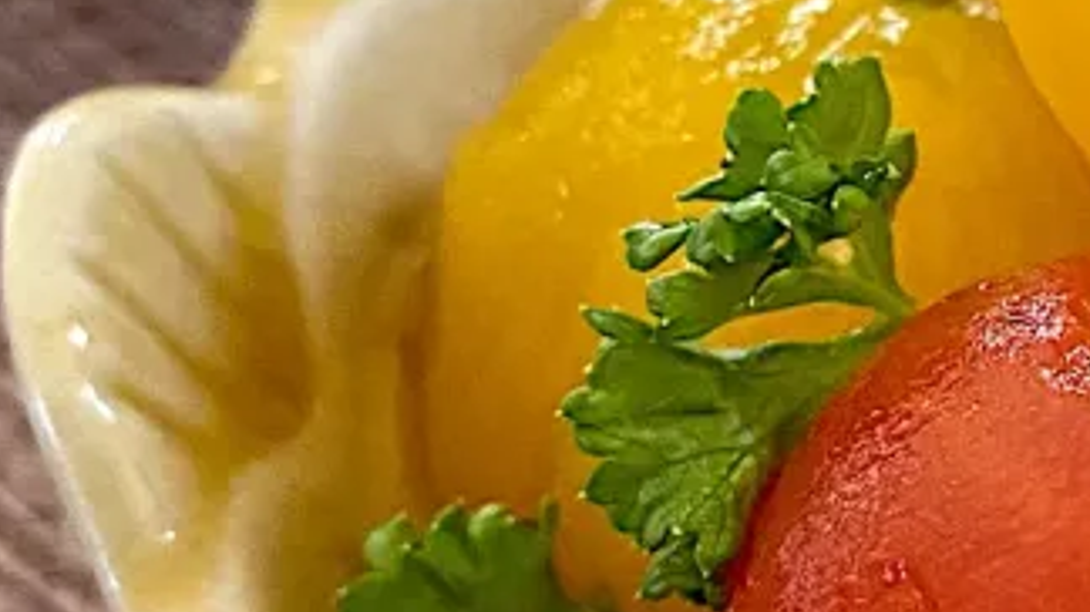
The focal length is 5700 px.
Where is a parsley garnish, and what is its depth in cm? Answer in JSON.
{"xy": [721, 274], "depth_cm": 16.9}
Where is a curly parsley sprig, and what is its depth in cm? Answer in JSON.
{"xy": [650, 482], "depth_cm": 16.9}
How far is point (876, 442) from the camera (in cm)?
16.5
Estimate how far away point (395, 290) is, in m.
0.19
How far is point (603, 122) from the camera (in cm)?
18.5
